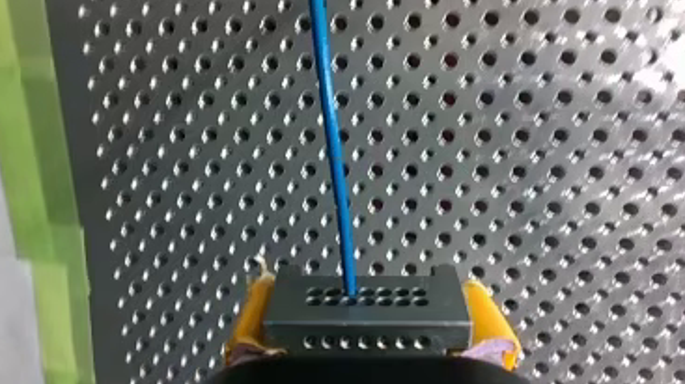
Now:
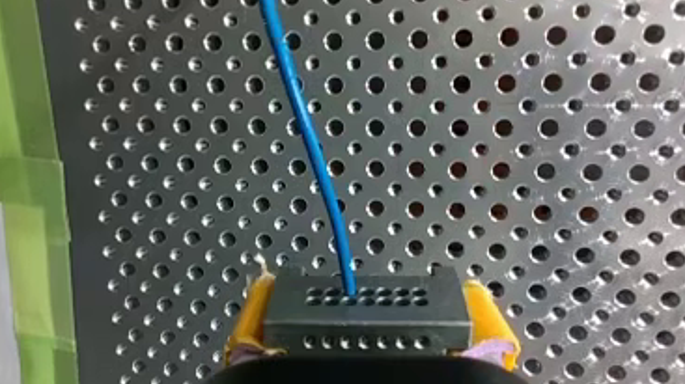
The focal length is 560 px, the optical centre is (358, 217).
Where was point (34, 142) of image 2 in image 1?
[59, 212]
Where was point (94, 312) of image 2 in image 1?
[111, 352]
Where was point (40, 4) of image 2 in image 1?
[63, 99]
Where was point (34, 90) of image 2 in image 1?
[58, 169]
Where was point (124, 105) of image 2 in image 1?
[136, 182]
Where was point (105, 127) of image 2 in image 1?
[120, 200]
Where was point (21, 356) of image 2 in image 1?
out of view
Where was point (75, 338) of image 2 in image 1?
[95, 373]
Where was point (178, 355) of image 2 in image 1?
out of view
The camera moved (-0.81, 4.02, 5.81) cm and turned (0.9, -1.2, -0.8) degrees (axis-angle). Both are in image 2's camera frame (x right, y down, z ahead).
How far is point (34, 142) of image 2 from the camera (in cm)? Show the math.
In image 1: (59, 212)
Lens distortion: small
Without the rotation = (59, 212) rotated by (-0.9, 1.2, 0.8) degrees = (74, 217)
Disparity in y = 217 − 142 = 75 px
Pixels from centre = 217 − 217 = 0 px
Depth = (focal length × move down − pixels from centre × move ahead) ÷ disparity = (560 × 4.02 − 0 × 5.81) ÷ 75 = (2251.2 − 0) ÷ 75 = 2251.2 ÷ 75 = 30.0 cm
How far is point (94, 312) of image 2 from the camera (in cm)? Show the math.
In image 1: (111, 352)
Lens distortion: small
Without the rotation = (111, 352) rotated by (-0.9, 1.2, 0.8) degrees = (122, 357)
Disparity in y = 357 − 312 = 45 px
Pixels from centre = 357 − 217 = 140 px
Depth = (focal length × move down − pixels from centre × move ahead) ÷ disparity = (560 × 4.02 − 140 × 5.81) ÷ 45 = (2251.2 − 813.4) ÷ 45 = 1437.8 ÷ 45 = 32.0 cm
